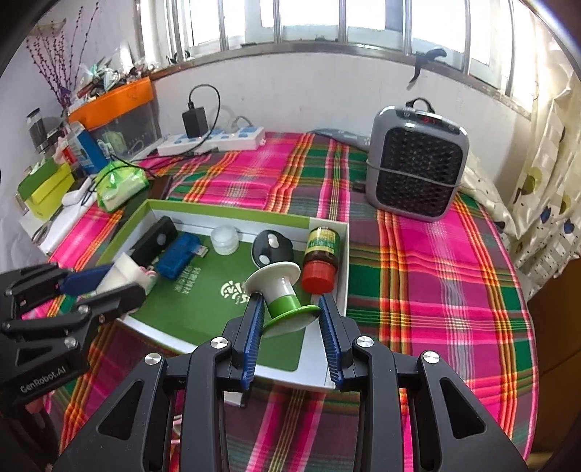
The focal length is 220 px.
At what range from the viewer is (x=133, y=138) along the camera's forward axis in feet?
1.52

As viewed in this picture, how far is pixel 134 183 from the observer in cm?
29.9

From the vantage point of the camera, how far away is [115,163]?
32.5cm

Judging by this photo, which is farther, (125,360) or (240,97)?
(240,97)

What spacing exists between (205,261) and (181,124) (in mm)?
537

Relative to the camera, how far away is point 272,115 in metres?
0.47

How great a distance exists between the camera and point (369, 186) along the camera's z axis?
0.25 metres

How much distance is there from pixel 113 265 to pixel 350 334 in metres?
0.16

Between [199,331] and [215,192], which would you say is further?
[215,192]

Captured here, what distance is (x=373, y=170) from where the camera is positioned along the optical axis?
0.763ft

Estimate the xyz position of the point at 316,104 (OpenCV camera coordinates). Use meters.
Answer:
(0.062, -0.308, 0.422)

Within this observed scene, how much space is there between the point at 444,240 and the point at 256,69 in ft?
1.64

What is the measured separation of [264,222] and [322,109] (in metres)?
0.36

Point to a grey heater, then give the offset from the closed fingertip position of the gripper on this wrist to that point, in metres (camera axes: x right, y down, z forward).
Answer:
(417, 174), offset (0.140, -0.113, 0.079)

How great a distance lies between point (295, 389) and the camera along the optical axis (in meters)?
0.14

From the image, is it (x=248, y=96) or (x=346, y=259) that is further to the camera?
(x=248, y=96)

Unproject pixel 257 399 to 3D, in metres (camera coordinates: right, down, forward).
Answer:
(-0.023, 0.114, 0.134)

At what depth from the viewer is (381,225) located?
24.9cm
